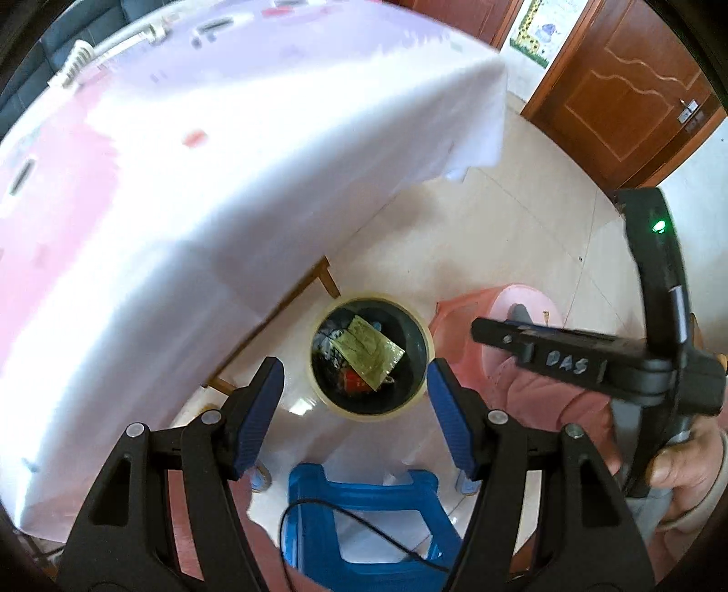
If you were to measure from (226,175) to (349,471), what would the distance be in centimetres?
77.8

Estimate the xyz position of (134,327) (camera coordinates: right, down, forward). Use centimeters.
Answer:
(-9.7, 1.8, 9.3)

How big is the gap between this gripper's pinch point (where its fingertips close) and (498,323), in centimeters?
10.0

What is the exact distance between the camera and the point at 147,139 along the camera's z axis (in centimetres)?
11.8

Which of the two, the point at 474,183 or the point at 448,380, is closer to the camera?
the point at 448,380

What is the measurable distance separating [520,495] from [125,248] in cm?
16.9

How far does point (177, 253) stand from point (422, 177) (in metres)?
0.266

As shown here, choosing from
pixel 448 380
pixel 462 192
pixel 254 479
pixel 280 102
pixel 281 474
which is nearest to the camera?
pixel 448 380

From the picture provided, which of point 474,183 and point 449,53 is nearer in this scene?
point 449,53

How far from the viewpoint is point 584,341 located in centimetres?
9.5

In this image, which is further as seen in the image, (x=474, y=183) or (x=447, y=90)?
(x=474, y=183)

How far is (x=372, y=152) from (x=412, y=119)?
42mm

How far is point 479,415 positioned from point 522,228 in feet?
3.750

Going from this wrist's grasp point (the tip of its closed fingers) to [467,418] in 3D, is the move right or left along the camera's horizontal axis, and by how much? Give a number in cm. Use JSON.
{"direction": "right", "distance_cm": 3.5}

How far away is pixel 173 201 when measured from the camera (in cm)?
10.7

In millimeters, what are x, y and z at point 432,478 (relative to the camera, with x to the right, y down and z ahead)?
(203, 517, 609)

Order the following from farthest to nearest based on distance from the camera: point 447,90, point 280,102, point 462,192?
point 462,192 → point 447,90 → point 280,102

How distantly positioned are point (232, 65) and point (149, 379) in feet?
0.724

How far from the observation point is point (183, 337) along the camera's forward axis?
12.5 cm

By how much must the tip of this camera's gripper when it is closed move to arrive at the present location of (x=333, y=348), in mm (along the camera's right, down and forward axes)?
(-54, 103, 492)

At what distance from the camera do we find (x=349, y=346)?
614 millimetres

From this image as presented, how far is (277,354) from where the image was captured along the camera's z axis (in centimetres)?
73.1

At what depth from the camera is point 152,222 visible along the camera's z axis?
0.337 ft

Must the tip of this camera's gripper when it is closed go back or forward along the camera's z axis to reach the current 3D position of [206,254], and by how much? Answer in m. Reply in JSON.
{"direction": "back", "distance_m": 0.022}

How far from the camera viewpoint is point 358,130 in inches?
5.30

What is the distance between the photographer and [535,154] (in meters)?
1.183

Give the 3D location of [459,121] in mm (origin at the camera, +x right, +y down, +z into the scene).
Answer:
(100, -162, 228)
